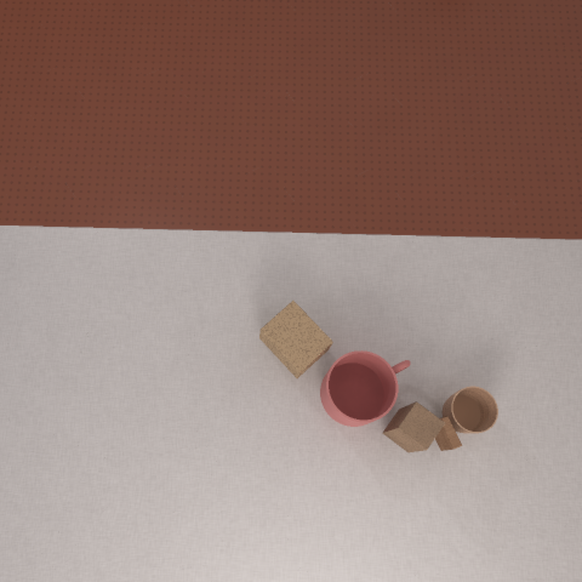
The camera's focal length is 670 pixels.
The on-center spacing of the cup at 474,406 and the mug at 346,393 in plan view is 162 mm.
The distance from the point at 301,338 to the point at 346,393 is 118 mm.
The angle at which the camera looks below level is 74°.
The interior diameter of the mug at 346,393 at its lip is 92 mm.
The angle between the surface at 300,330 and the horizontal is 0°.
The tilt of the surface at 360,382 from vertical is 90°.
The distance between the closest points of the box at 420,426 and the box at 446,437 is 7 mm.
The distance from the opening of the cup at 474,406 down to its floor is 58 mm.
